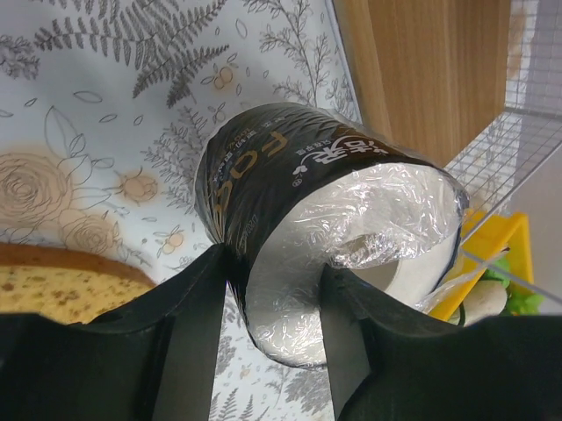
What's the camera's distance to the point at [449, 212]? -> The depth is 13.1 centimetres.
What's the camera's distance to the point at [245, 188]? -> The depth is 12.7 centimetres.
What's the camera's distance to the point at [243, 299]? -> The depth is 11.7 centimetres.
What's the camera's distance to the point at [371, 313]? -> The depth is 7.8 centimetres.
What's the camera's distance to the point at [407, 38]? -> The depth is 25.3 centimetres.
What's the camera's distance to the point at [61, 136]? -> The depth is 16.9 centimetres.
